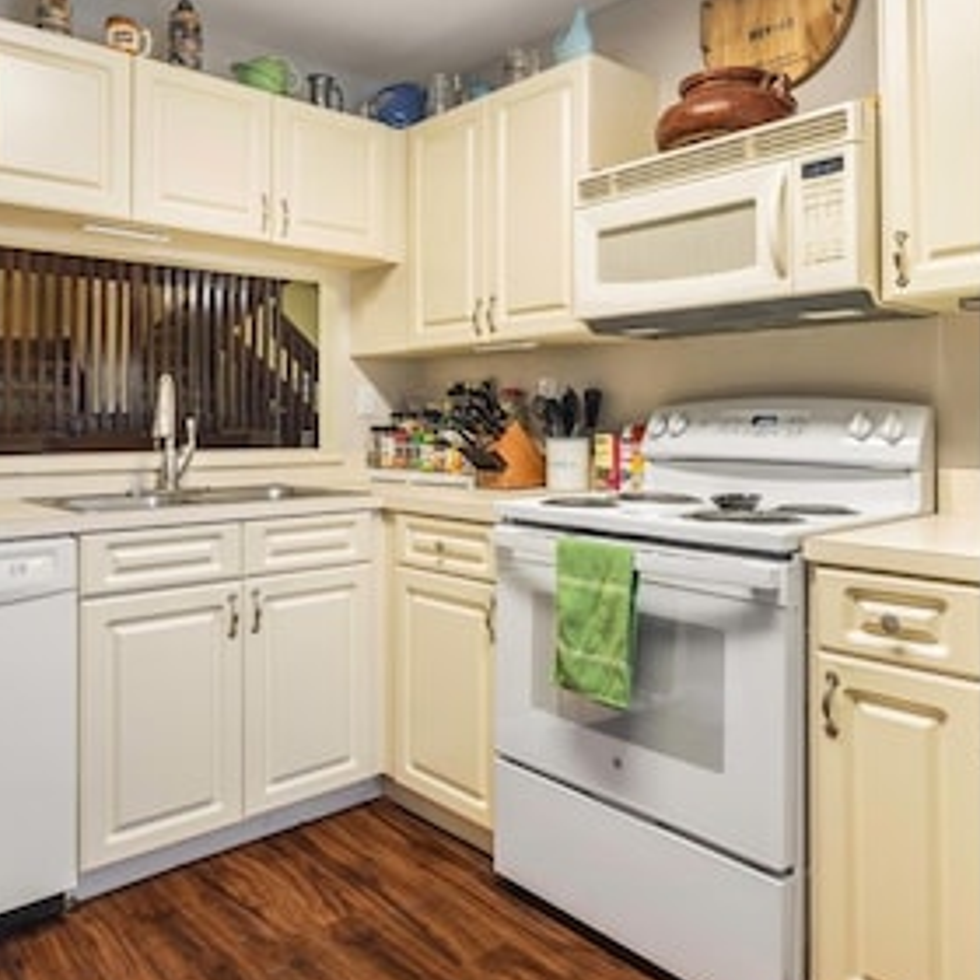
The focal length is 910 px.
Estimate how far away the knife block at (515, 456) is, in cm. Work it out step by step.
Opposite edges: (512, 422), (512, 491)
Actual size ≈ 20.9 cm
Apparent size = 491 − 422 = 69 px
Distance = focal length × actual size / apparent size = 910 × 20.9 / 69 = 275.6 cm
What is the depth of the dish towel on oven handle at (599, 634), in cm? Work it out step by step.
Opposite edges: (596, 539), (594, 703)
Actual size ≈ 33.5 cm
Apparent size = √((596 − 594)² + (703 − 539)²) = 164 px
Distance = focal length × actual size / apparent size = 910 × 33.5 / 164 = 185.9 cm
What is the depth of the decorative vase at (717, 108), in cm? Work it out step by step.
Opposite edges: (656, 122), (792, 85)
Actual size ≈ 33.4 cm
Apparent size = √((792 − 656)² + (122 − 85)²) = 141 px
Distance = focal length × actual size / apparent size = 910 × 33.4 / 141 = 215.6 cm
